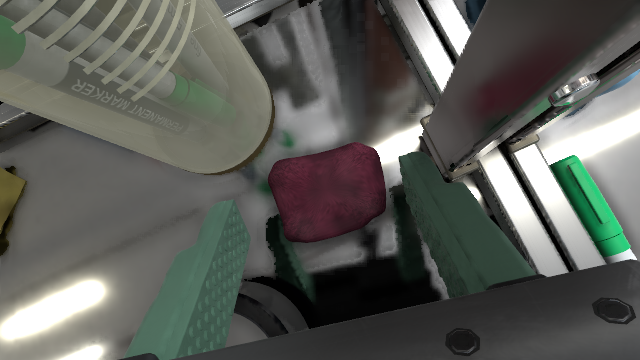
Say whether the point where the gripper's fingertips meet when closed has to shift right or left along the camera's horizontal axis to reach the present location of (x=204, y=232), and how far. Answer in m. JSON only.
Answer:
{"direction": "left", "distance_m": 0.040}

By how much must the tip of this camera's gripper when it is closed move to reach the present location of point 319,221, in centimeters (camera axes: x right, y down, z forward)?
(-0.1, 1.1, 2.1)

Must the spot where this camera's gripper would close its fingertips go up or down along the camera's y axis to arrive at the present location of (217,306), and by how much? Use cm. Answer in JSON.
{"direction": "down", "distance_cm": 2.9}

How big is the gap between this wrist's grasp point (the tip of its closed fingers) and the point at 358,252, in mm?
43

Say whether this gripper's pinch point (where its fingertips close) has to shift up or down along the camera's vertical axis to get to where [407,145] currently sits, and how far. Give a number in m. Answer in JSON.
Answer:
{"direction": "up", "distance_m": 0.024}

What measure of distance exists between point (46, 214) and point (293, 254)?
13.4 cm

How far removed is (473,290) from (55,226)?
210 millimetres

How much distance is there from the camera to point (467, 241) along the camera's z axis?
92 millimetres

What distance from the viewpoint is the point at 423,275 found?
0.176 m

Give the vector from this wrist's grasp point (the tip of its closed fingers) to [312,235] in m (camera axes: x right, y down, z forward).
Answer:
(-0.004, 0.017, 0.020)

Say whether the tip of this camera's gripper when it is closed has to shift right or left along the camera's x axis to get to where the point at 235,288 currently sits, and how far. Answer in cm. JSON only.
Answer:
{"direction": "left", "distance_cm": 2.8}

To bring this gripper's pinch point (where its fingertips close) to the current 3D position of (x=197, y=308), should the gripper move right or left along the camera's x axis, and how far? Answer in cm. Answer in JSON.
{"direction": "left", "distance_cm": 3.2}

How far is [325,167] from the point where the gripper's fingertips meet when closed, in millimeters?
27

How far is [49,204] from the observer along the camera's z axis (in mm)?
205

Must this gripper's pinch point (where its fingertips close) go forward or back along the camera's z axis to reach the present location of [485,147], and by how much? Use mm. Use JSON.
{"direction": "back", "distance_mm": 30}

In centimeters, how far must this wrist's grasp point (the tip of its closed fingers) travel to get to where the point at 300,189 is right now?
2.7

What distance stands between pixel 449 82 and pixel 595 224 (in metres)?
0.095

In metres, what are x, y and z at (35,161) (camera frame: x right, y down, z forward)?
(-0.154, -0.010, 0.210)

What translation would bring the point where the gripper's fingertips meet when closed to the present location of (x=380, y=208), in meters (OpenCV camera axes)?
(0.026, 0.005, 0.018)

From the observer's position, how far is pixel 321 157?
0.179 meters
